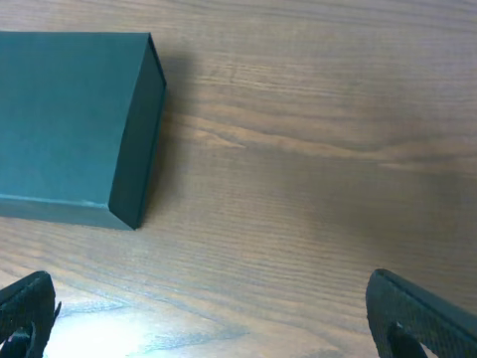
How far do I shift left or right to line up with the container at pixel x=30, y=125, in cm?
Answer: left: 16
how far forward must the claw go to be level with the container at pixel x=30, y=125
In cm, please. Leave out the unit.
Answer: 20
